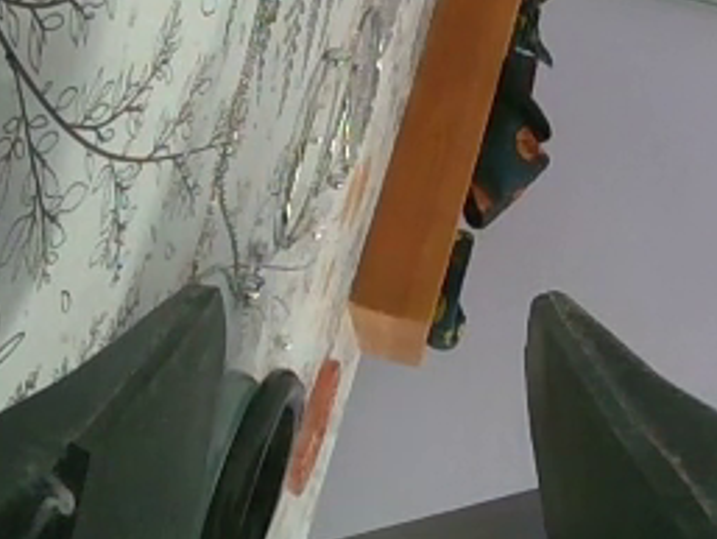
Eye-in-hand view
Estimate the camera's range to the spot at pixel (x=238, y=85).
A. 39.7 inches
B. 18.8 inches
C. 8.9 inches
C

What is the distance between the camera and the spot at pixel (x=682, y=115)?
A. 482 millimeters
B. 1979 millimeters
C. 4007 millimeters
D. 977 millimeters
D

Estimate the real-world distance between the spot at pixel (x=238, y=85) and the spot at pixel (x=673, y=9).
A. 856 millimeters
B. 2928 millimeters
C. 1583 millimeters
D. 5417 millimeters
A

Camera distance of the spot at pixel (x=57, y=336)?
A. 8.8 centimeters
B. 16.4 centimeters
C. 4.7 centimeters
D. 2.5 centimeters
B

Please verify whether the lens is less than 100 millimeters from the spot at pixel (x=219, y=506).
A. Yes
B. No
B

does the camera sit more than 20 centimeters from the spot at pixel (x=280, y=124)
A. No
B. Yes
B

